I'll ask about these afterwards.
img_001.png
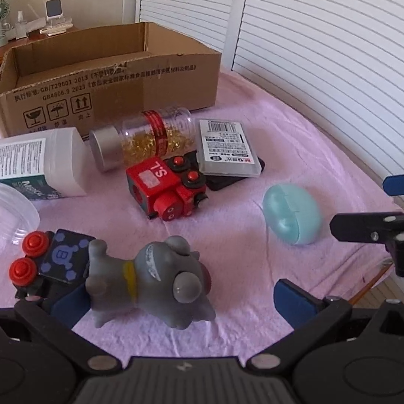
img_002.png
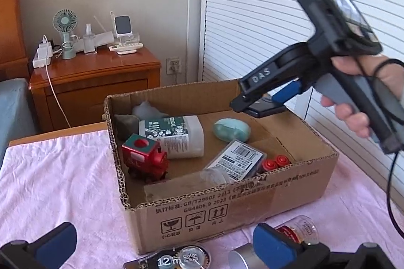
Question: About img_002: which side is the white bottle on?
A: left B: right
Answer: A

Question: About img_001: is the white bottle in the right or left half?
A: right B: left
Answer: B

